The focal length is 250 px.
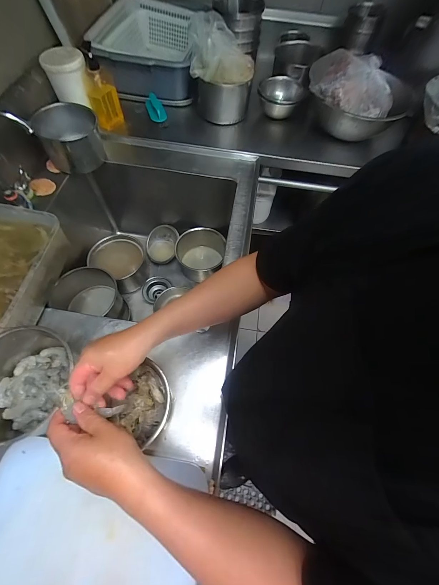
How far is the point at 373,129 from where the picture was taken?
0.784m

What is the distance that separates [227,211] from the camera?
95.5cm

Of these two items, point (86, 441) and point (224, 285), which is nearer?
point (86, 441)

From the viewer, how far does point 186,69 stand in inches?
31.68

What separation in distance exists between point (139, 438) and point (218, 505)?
18.0 cm

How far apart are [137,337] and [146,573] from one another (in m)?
0.368

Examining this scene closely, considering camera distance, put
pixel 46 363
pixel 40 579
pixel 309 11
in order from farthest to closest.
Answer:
pixel 309 11, pixel 46 363, pixel 40 579

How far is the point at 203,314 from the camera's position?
1.299 ft

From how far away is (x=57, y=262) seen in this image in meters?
0.580

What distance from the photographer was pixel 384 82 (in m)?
0.785

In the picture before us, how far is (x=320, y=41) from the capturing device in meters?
0.981

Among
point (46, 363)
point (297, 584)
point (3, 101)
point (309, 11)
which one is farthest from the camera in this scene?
point (309, 11)

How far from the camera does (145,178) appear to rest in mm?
860

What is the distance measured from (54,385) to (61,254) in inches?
14.12

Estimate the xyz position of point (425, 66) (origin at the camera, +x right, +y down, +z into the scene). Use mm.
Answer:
(660, -724, 812)

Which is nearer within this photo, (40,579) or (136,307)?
(40,579)

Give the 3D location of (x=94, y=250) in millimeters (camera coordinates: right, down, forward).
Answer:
(-457, -152, 928)

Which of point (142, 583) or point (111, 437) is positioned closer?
point (111, 437)

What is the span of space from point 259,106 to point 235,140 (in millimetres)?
194

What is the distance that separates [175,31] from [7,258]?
3.719 feet

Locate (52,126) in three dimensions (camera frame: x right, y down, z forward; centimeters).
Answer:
(-50.1, -49.8, 76.1)

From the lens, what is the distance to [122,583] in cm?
37.5

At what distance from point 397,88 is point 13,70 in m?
1.182
